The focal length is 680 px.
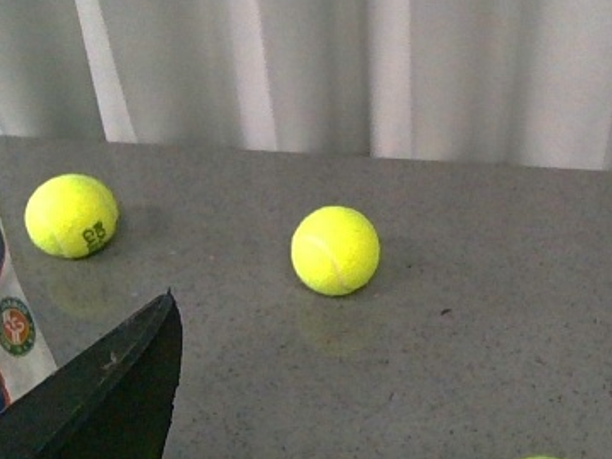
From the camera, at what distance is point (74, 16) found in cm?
70.9

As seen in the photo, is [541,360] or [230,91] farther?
[230,91]

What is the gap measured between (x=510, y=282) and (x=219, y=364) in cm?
23.4

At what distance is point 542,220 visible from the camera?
23.95 inches

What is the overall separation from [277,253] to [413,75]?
219 millimetres

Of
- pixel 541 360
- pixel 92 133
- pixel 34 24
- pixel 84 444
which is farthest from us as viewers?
pixel 92 133

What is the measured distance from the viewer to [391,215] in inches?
24.91

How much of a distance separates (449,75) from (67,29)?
40.1cm

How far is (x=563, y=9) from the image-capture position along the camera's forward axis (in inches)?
23.28

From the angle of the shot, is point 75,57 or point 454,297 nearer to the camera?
point 454,297

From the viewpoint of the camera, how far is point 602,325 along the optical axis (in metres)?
0.490

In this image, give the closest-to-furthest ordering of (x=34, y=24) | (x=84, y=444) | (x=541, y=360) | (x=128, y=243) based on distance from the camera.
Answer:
(x=84, y=444) → (x=541, y=360) → (x=128, y=243) → (x=34, y=24)

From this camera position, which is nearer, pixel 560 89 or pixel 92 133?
pixel 560 89

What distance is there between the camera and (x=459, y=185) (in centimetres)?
67.0

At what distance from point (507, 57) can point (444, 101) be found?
0.256 ft

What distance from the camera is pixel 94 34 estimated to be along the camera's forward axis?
0.695 meters

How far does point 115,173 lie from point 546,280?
1.462 feet

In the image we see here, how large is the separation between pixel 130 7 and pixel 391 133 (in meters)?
0.290

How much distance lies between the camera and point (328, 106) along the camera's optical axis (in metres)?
0.733

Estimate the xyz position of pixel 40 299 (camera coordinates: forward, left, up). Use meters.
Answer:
(0.568, 0.205, -0.053)

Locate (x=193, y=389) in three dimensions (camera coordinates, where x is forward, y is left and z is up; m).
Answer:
(0.475, 0.073, -0.105)

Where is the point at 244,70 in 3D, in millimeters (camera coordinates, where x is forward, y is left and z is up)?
(701, 62, 164)

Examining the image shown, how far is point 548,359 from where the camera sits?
468 mm
